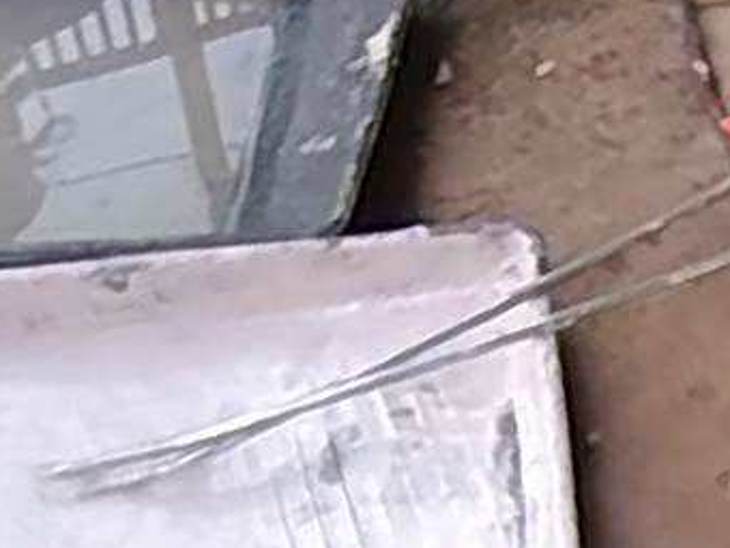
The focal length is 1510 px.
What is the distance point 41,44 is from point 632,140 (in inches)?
12.75

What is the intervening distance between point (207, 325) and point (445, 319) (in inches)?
3.90

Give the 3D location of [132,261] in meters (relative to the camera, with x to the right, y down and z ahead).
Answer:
(-0.095, -0.005, 0.620)

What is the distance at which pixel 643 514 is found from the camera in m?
0.54

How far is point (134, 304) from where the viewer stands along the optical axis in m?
0.63

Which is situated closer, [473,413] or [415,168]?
[473,413]

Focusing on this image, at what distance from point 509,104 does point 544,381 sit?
0.25 metres

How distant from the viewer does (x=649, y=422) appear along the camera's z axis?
0.57 meters

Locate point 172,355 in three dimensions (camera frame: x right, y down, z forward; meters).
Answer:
(-0.080, 0.034, 0.629)

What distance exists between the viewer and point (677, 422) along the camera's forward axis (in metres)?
0.57

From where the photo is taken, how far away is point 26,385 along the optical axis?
62.5 centimetres

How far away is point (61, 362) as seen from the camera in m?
0.63

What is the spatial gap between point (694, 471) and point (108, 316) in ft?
0.82

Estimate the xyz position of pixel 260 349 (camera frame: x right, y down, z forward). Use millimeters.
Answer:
(-43, 31, 630)

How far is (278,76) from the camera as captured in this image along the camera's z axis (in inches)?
29.96

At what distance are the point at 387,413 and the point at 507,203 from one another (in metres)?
0.15

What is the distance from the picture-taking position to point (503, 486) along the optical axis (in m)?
0.54

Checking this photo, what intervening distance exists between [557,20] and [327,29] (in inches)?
4.79

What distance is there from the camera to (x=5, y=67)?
0.79 m

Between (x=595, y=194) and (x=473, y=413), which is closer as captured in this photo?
(x=473, y=413)
